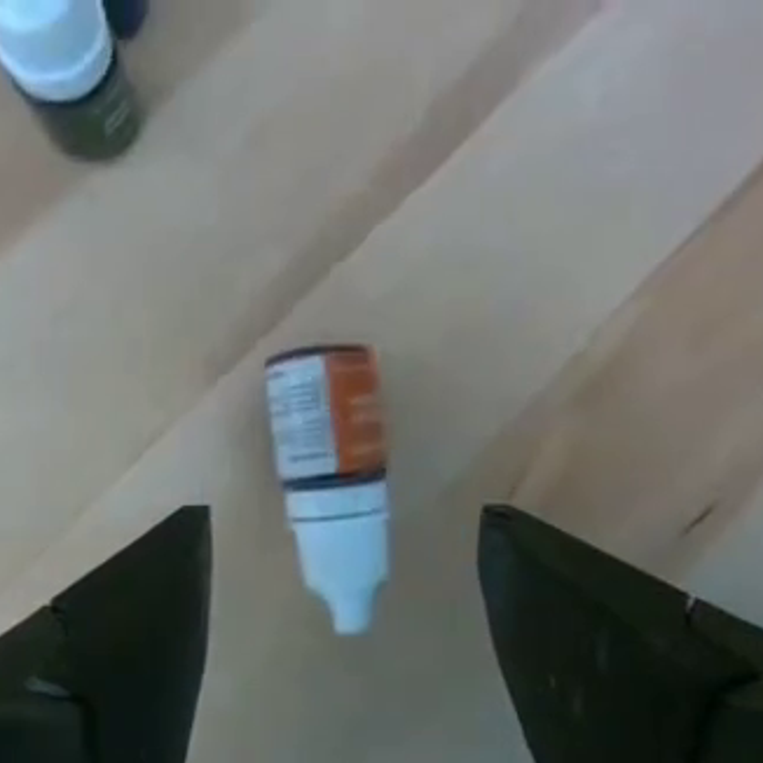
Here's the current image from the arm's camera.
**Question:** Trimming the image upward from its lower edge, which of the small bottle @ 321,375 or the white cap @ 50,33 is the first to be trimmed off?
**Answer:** the small bottle

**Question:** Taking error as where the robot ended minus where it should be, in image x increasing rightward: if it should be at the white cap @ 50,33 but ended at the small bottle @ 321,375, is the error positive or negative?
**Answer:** positive

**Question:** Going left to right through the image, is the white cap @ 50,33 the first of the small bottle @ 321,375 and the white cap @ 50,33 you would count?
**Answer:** yes

